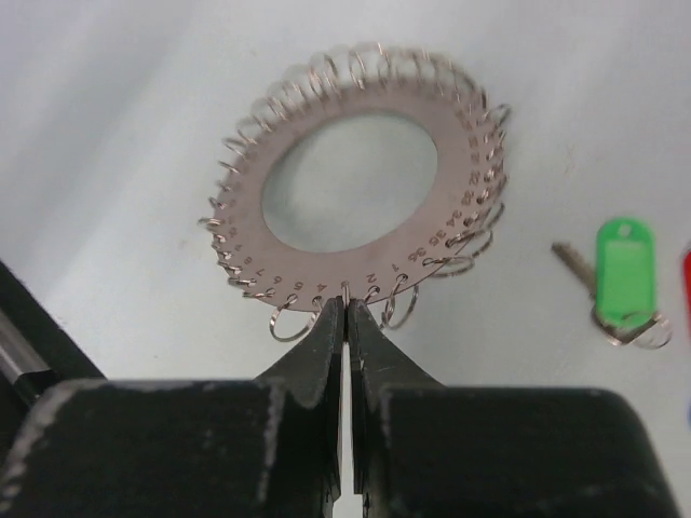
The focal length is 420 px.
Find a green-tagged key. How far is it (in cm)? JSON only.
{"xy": [624, 294], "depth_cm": 18.4}
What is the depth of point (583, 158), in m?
0.199
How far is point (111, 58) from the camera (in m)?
0.286
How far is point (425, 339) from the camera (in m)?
0.209
